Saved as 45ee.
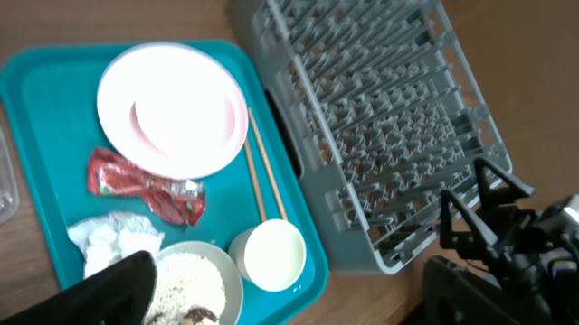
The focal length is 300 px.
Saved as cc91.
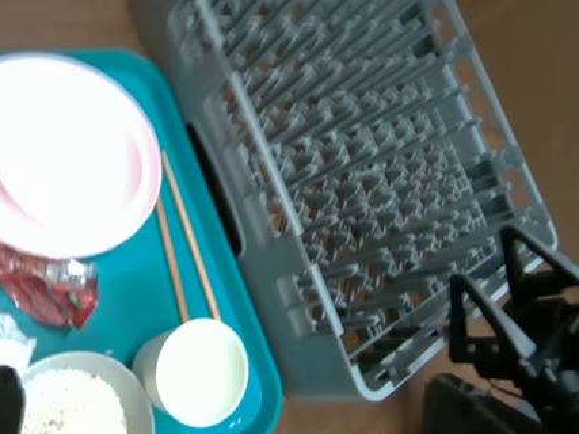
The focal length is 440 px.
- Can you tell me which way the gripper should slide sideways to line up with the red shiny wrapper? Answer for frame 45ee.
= left
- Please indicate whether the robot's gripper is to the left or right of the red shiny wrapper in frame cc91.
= right
